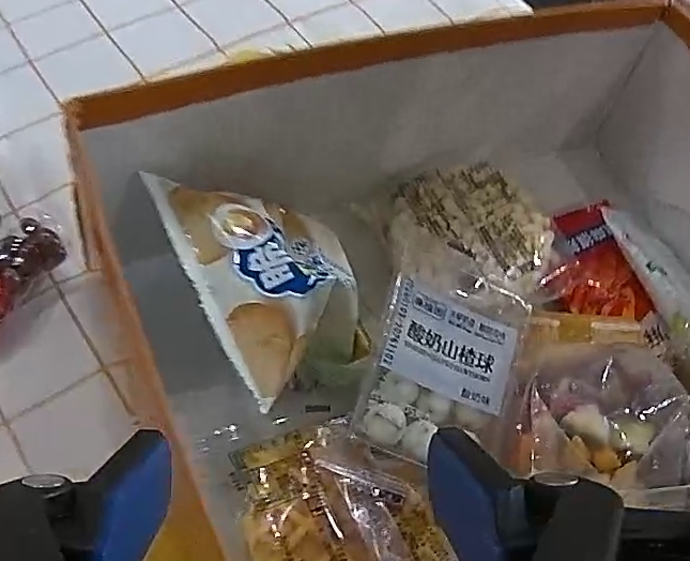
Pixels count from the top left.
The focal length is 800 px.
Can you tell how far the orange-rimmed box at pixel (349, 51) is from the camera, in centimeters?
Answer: The orange-rimmed box at pixel (349, 51) sits about 29.4 centimeters away.
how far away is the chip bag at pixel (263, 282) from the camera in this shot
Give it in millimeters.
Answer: 281 millimeters, roughly.
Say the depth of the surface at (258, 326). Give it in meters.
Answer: Somewhere near 0.272 meters.
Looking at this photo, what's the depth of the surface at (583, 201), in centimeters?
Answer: Roughly 41.7 centimeters from the viewpoint.
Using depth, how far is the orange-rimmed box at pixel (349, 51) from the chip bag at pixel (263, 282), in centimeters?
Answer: It's about 9.3 centimeters.
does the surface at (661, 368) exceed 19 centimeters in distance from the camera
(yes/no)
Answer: Yes.
